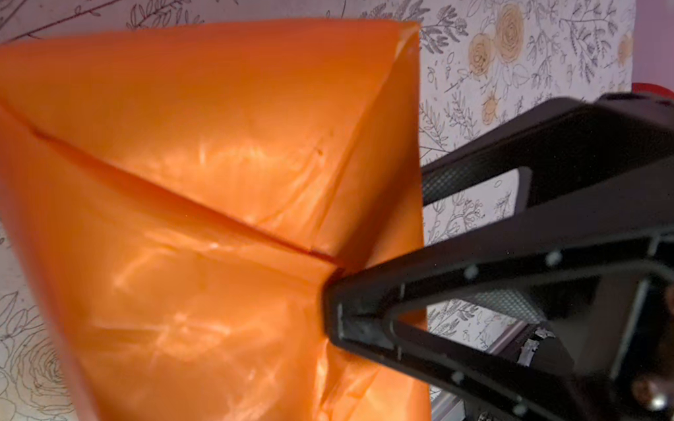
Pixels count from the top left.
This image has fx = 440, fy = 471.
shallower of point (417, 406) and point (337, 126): point (337, 126)
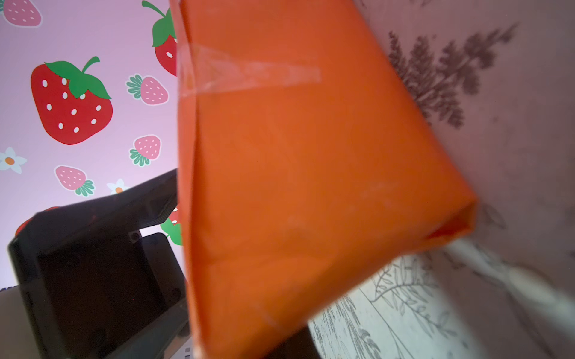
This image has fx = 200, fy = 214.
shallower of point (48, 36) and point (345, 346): point (345, 346)
